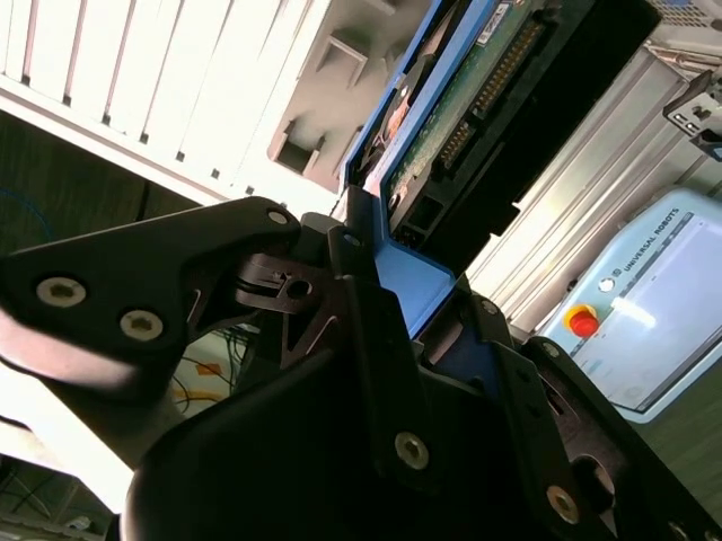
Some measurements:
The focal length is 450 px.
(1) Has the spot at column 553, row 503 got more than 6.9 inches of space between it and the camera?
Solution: no
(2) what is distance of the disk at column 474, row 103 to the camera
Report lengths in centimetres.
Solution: I'd estimate 11.4 centimetres.
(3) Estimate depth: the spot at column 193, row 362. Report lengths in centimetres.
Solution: Maybe 153.5 centimetres.
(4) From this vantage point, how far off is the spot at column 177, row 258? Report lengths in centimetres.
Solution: Estimated at 8.3 centimetres.
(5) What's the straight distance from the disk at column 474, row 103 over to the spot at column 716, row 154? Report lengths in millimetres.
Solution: Roughly 311 millimetres.
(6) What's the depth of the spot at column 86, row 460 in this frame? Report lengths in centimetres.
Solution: That's 6.7 centimetres.
